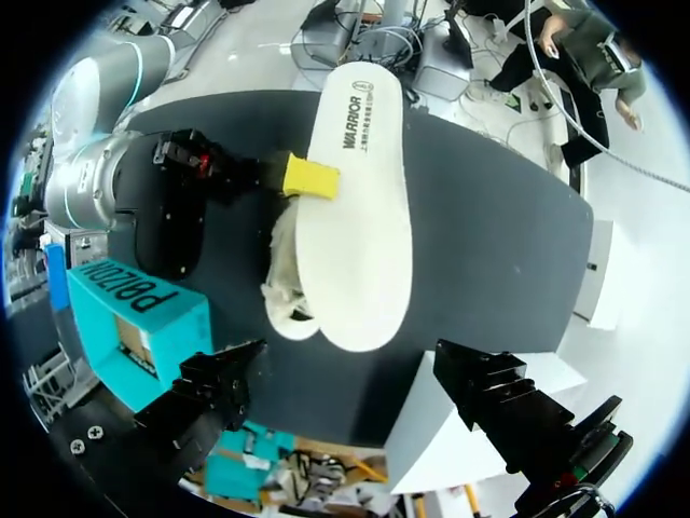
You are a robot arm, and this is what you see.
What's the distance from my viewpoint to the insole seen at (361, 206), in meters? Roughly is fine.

0.15

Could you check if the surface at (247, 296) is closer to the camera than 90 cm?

yes

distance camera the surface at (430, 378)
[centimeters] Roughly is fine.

31

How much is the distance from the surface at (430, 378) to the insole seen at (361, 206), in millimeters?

288

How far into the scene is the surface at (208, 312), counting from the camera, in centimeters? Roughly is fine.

35

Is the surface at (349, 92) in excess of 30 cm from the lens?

no

